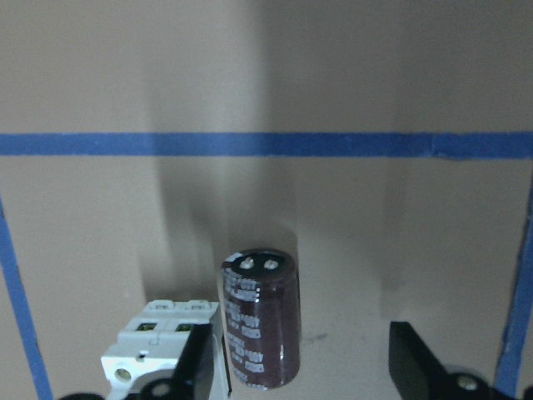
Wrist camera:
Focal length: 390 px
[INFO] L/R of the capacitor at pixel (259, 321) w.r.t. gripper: Left
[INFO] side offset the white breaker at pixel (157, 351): Left by 5.8 cm
